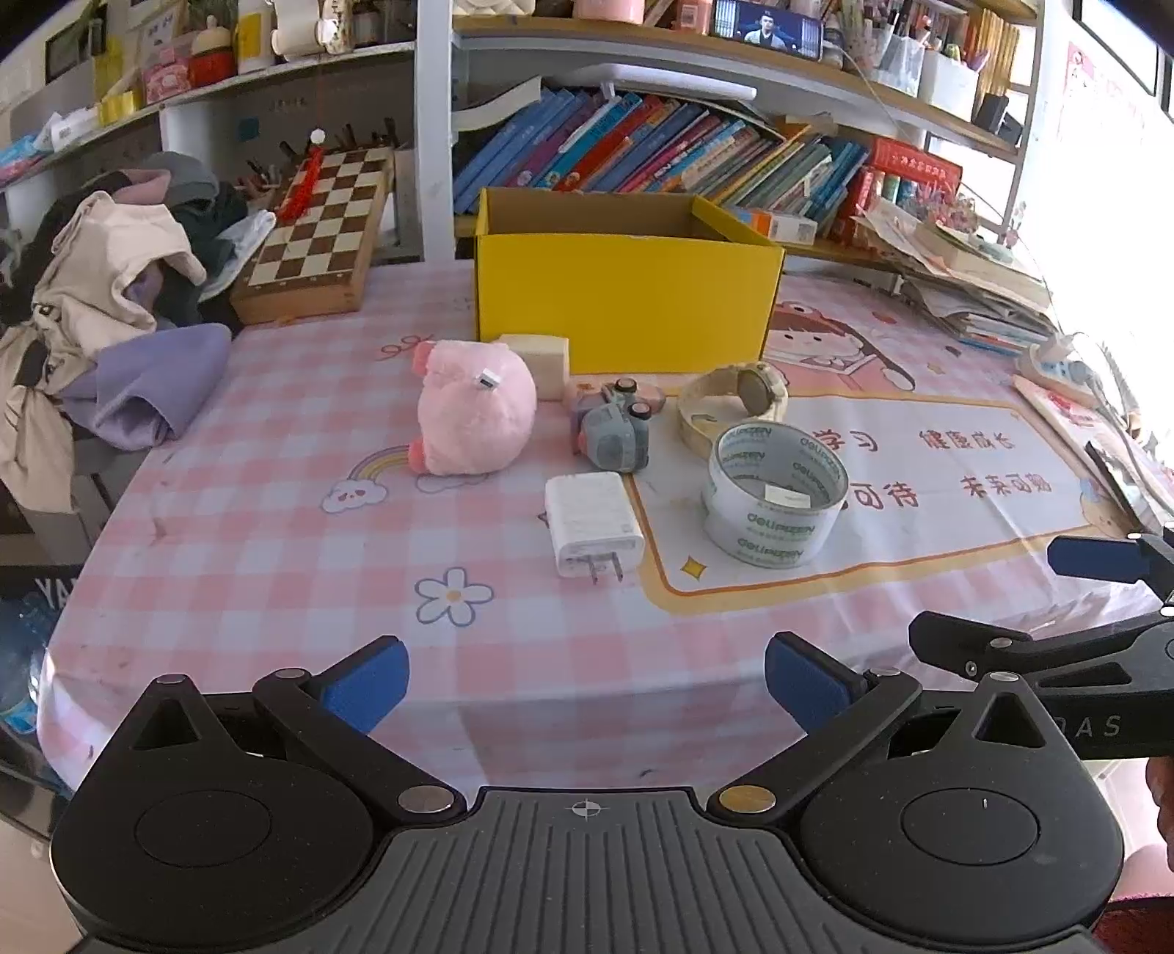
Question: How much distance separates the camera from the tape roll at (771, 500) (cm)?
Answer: Around 29.6 centimetres.

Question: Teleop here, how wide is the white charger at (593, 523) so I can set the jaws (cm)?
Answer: Around 4.4 centimetres.

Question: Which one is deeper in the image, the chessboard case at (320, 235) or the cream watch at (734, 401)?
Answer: The chessboard case.

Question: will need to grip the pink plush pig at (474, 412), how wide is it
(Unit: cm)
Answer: Around 7.0 centimetres.

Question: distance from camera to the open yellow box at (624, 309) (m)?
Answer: Around 0.395 metres.

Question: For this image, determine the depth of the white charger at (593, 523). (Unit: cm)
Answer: Around 27.4 centimetres.

